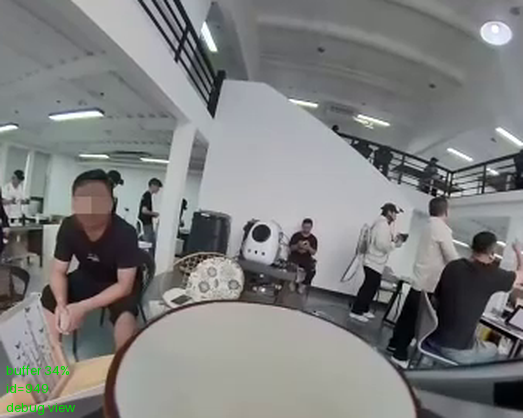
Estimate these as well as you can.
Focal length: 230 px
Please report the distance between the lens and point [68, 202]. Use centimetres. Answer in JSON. {"value_cm": 572}
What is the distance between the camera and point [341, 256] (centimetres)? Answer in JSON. {"value_cm": 415}
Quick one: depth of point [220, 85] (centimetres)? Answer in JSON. {"value_cm": 461}
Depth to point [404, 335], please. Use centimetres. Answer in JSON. {"value_cm": 186}
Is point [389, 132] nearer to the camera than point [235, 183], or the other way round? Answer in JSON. {"value": "point [235, 183]"}
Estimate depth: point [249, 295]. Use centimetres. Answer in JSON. {"value_cm": 211}
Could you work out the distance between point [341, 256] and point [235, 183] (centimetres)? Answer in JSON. {"value_cm": 234}
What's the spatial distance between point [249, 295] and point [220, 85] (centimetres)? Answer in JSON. {"value_cm": 417}
